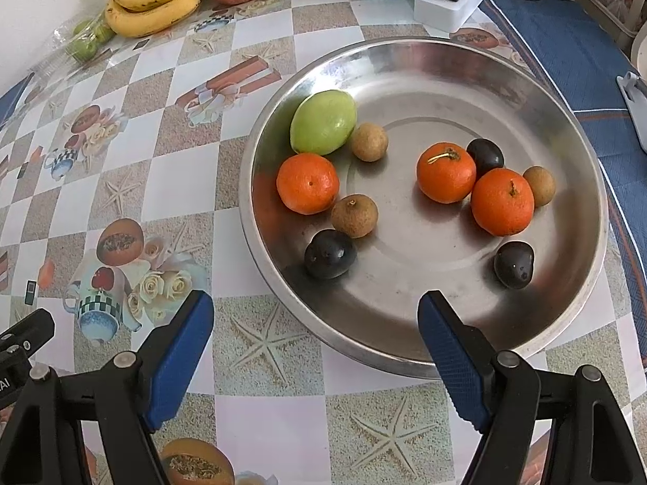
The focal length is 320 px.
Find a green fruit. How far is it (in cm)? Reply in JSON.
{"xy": [325, 116], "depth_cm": 19.3}
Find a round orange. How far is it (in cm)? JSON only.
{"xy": [307, 178], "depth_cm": 17.9}
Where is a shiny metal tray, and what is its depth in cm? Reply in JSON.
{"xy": [429, 91], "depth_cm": 22.6}
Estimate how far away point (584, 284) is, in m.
0.121
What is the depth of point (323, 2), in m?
0.310
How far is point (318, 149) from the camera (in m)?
0.197
